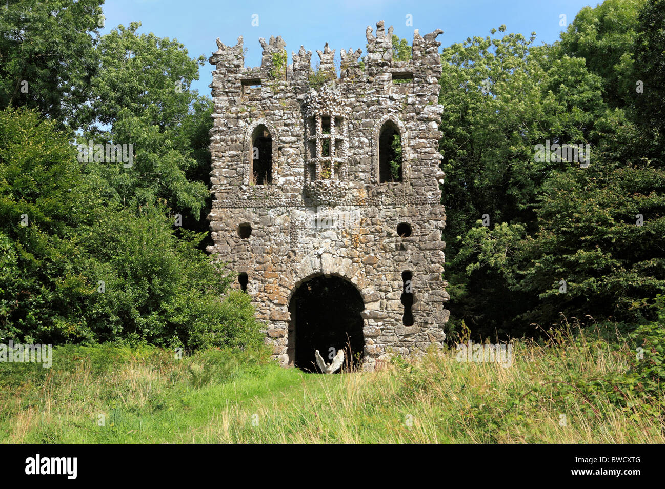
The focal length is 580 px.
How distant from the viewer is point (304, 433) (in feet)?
25.5

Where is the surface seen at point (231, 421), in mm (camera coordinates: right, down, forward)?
(-1537, 2696, 8805)

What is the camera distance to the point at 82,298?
45.2ft

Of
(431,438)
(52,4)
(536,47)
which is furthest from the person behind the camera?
(536,47)

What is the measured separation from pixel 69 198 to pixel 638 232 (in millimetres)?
13955

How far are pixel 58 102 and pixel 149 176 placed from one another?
423 centimetres

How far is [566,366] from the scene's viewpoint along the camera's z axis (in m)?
9.13

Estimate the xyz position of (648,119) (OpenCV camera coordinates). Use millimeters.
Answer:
(8090, -3211, 14817)

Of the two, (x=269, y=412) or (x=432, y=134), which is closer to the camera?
(x=269, y=412)

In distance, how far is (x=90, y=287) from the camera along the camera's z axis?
43.4ft

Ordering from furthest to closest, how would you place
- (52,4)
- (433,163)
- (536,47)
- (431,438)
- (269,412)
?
(536,47) > (52,4) > (433,163) > (269,412) > (431,438)

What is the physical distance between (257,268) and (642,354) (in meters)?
11.1

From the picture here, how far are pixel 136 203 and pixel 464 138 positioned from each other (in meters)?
13.5

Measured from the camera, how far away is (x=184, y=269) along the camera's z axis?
1535 cm

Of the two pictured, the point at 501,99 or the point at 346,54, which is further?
the point at 501,99

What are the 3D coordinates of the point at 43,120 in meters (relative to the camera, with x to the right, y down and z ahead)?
(-7.99, -3.42, 15.99)

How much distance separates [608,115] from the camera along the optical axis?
807 inches

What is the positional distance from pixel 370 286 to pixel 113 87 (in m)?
12.9

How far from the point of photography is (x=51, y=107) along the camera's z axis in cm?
2110

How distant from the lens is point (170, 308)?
13931mm

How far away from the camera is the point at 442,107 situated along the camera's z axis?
56.6 feet

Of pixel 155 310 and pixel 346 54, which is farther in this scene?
pixel 346 54
